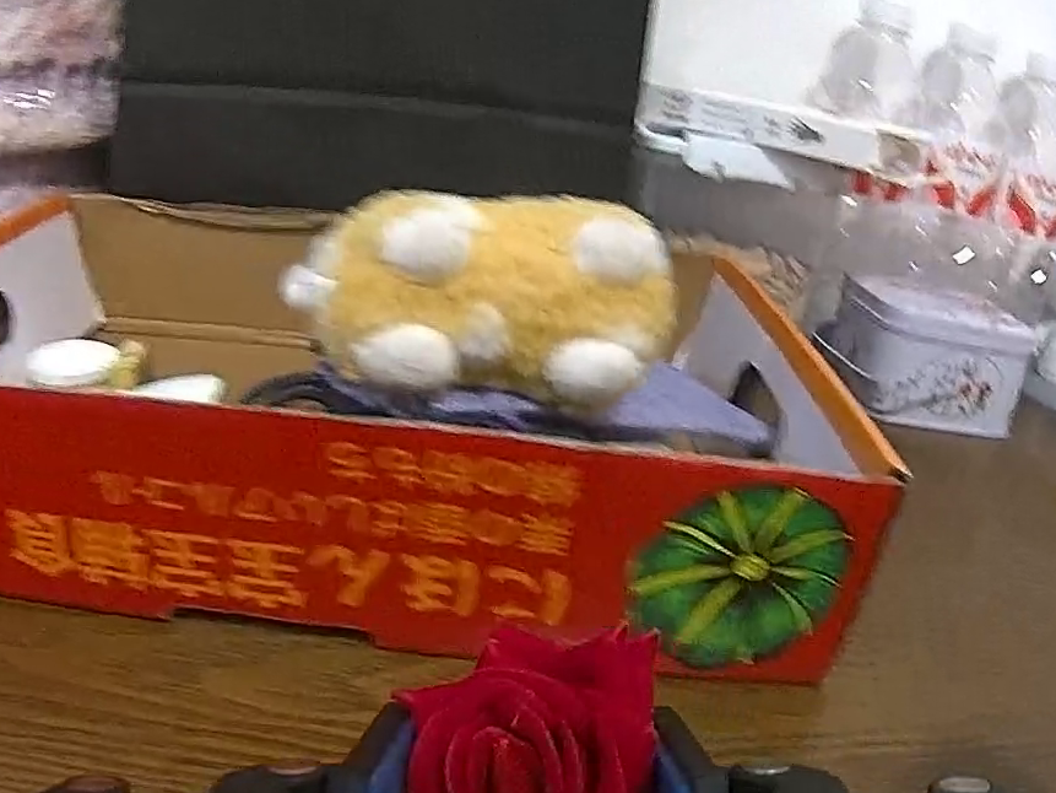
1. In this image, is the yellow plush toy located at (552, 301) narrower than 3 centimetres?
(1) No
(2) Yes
1
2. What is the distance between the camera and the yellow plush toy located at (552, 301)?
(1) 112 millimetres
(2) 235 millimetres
2
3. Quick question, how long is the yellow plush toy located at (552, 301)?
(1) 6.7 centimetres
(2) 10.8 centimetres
2
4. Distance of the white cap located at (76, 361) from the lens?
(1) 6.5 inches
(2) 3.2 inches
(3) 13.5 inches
3
